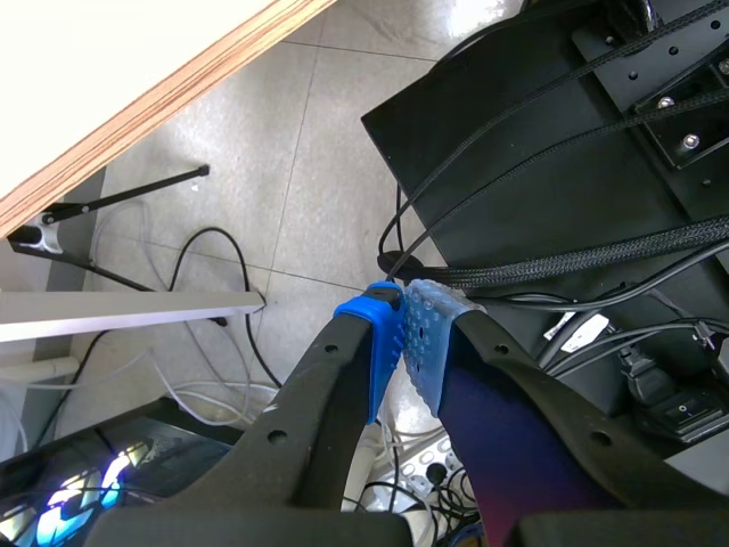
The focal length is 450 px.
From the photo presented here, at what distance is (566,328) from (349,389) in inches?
10.16

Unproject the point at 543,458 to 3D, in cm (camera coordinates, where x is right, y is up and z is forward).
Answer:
(2.7, -2.7, 6.9)

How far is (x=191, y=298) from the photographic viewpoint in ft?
2.137

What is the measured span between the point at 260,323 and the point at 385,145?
0.625m

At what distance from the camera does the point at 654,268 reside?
0.304m

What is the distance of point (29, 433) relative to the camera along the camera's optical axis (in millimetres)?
920

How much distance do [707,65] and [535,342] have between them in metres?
0.220

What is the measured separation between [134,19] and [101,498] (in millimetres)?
801

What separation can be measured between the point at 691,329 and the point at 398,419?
0.626m

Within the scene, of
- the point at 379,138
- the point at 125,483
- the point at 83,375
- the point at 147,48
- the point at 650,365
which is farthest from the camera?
the point at 83,375

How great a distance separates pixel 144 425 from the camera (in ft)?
2.655

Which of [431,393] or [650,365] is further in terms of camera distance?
[650,365]

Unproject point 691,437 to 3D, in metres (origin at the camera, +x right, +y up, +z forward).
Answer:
(0.197, -0.094, 0.269)

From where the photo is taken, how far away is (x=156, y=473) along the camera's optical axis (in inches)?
31.12

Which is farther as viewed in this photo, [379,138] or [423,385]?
[379,138]

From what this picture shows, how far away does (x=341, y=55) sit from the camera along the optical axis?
882 mm

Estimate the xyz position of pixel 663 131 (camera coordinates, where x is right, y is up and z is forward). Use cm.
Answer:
(20.3, 10.4, 30.5)

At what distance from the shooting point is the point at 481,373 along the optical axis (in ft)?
0.282

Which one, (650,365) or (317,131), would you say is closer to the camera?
(650,365)

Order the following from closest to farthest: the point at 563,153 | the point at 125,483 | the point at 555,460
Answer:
the point at 555,460 → the point at 563,153 → the point at 125,483

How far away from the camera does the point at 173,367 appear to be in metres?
0.932

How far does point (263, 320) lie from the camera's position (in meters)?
0.899

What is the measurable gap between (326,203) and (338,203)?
25 millimetres
